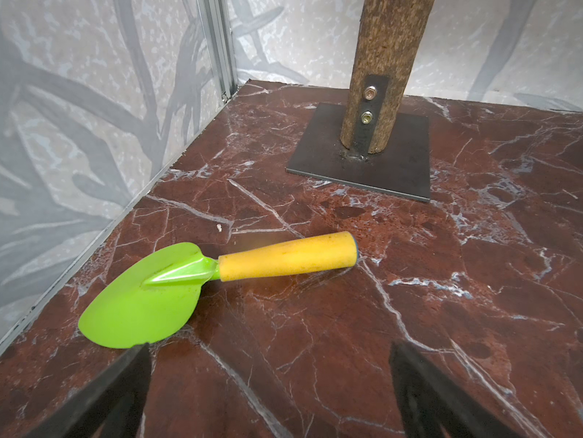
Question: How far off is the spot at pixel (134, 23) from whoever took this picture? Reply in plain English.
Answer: Its depth is about 26.4cm.

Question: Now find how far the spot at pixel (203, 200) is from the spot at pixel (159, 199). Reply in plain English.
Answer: 4.7cm

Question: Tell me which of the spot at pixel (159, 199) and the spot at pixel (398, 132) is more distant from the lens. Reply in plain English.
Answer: The spot at pixel (398, 132) is further.

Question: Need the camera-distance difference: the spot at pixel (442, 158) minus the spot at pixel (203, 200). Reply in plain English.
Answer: 4.0cm more distance.

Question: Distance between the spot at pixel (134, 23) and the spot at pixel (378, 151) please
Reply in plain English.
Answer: Just about 30.8cm.

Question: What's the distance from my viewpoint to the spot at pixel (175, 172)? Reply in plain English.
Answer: That's 26.9cm.

